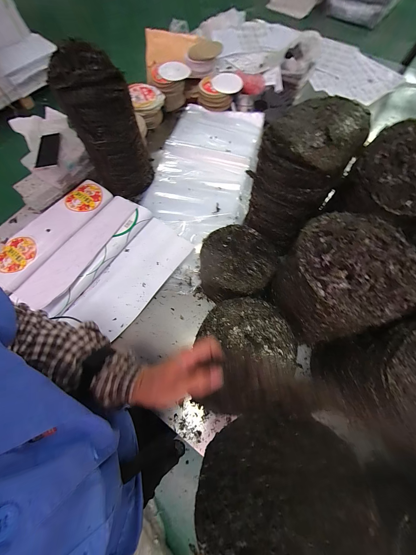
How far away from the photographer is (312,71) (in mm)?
1054

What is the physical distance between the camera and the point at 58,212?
0.784 meters

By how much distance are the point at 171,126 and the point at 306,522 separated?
127.7cm

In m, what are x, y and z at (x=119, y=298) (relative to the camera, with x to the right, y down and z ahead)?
(-0.280, 0.068, 0.701)

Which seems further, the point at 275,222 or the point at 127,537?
the point at 275,222

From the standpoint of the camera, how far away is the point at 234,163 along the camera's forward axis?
2.936 ft

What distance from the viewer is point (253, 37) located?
3.816ft

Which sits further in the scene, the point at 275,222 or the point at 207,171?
the point at 207,171

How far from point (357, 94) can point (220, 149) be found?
0.768 metres

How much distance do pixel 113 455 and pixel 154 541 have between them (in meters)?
1.047

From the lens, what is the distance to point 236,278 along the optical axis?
1.806ft

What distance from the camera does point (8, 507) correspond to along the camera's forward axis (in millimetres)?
151

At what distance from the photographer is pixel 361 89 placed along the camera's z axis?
107.3cm

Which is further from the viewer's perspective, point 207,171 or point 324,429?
point 207,171

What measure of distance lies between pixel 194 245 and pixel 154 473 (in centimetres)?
67.3

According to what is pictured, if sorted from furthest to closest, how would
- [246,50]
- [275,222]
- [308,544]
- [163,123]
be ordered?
[246,50], [163,123], [275,222], [308,544]

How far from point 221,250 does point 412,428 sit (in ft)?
1.544

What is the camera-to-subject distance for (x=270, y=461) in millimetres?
295

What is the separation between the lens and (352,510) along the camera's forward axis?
0.229 m

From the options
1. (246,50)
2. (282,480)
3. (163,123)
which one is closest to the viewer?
(282,480)

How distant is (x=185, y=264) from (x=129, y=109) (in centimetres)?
46.5

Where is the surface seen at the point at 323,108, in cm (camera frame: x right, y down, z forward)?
(25.1, -36.8, 48.0)

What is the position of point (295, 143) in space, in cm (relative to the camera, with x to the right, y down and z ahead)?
(17.2, -26.2, 43.3)
